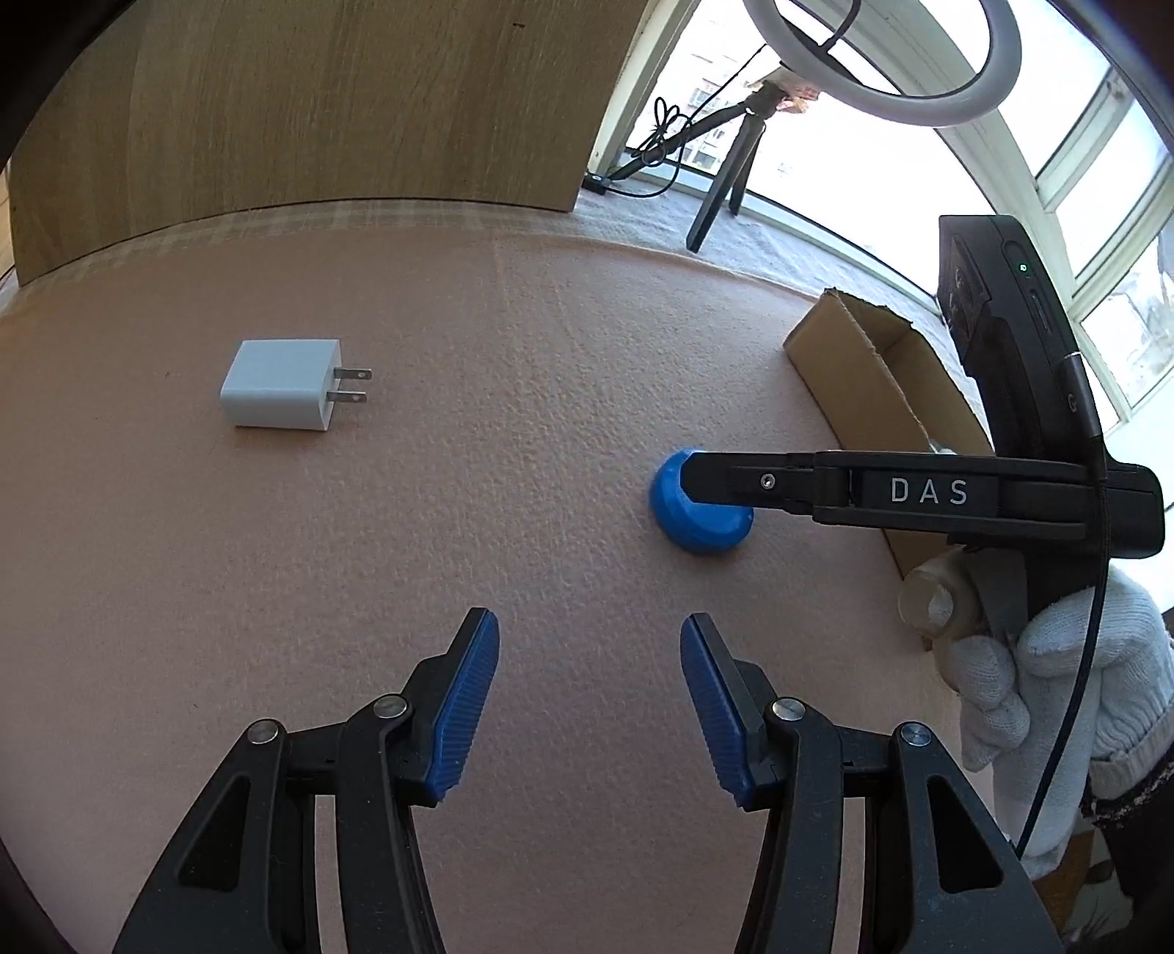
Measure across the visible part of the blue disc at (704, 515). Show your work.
Real size: about 4.7 cm
Opposite edges: (660, 468), (733, 546)
Size in pixels = sqrt((733 - 660)^2 + (546 - 468)^2) = 107 px
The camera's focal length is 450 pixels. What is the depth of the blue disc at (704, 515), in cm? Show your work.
Depth = focal length * real size / size in pixels = 450 * 4.7 / 107 = 19.8 cm
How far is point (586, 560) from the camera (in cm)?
17.6
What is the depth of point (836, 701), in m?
0.183
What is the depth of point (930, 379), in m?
0.328
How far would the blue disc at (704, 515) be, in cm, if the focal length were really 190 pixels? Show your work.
Depth = focal length * real size / size in pixels = 190 * 4.7 / 107 = 8.3 cm
